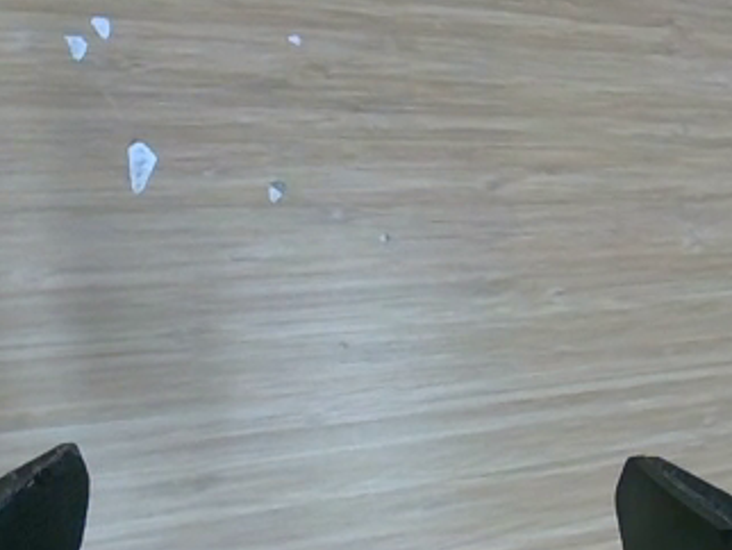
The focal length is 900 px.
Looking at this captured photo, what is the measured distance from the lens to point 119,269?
0.30 metres

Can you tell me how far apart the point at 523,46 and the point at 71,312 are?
20.0 cm

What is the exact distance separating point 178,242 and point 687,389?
23.8 centimetres

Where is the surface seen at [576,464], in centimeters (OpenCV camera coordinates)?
(9.0, 8.1, 37.3)

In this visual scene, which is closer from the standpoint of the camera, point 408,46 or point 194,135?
point 194,135

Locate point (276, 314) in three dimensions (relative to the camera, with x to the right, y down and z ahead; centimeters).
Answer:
(-3.2, 1.4, 31.8)

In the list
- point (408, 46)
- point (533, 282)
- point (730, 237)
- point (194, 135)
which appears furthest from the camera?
point (730, 237)

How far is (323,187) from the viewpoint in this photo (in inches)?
12.81

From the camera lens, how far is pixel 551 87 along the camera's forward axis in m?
0.37

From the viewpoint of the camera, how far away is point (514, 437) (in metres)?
0.36

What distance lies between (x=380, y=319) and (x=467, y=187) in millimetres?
62

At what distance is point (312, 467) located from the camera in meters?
0.32

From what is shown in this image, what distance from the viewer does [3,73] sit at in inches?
11.10

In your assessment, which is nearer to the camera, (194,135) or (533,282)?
(194,135)

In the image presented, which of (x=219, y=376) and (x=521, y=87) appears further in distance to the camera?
(x=521, y=87)

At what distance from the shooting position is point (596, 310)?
0.38 meters

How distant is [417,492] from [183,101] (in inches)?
6.60

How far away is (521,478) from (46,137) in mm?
221

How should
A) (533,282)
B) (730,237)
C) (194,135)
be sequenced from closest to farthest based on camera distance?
(194,135) < (533,282) < (730,237)

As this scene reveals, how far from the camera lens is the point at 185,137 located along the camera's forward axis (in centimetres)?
30.5

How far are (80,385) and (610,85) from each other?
24.2 cm

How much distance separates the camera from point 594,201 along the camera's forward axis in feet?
1.23

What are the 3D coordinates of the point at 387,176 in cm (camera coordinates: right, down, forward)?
(0.8, -3.6, 33.6)
